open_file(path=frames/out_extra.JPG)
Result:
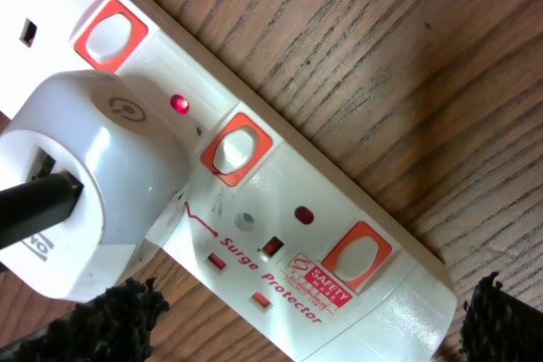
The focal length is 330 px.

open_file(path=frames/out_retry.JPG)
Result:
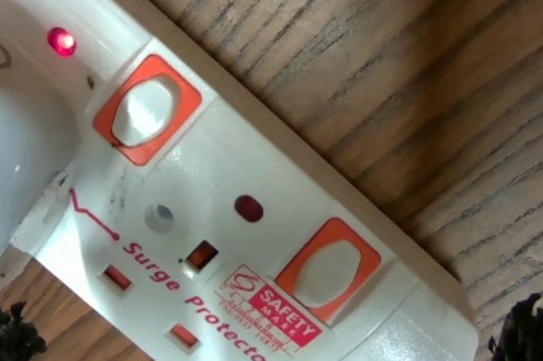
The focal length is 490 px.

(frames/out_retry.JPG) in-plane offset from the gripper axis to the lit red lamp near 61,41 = 1.7in to the left, then 1.9in up
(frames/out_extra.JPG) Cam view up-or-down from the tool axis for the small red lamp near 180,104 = up
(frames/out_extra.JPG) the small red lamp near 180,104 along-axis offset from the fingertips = 1.4in
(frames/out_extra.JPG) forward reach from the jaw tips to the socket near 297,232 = 0.9in
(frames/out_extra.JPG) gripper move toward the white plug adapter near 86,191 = 2.2in to the left, then 1.4in up, then 0.0in back
